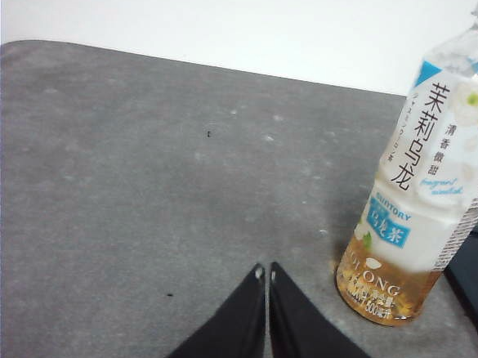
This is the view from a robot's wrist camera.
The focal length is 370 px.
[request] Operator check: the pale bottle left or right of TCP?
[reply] right
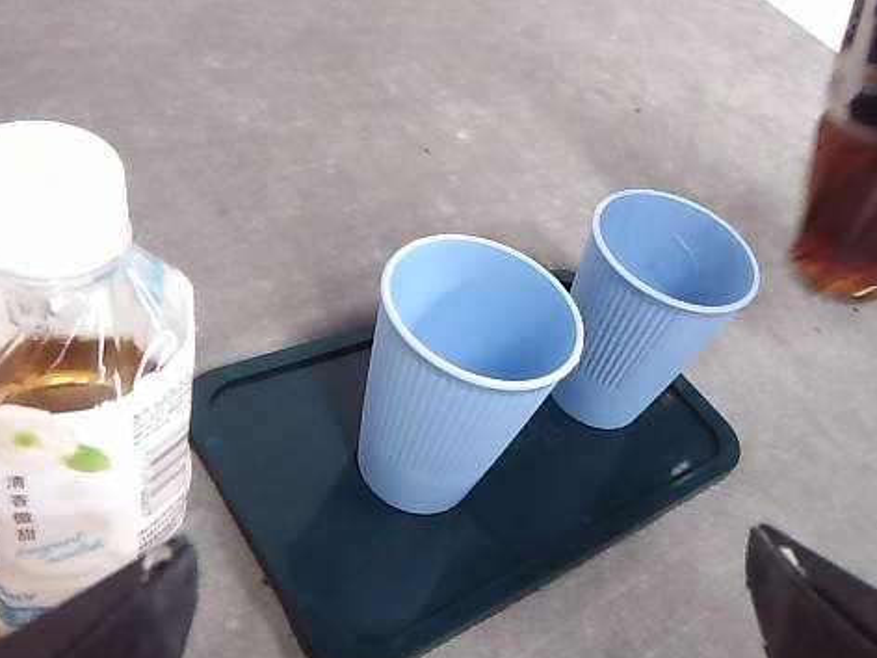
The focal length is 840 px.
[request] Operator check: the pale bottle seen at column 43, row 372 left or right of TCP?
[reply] left
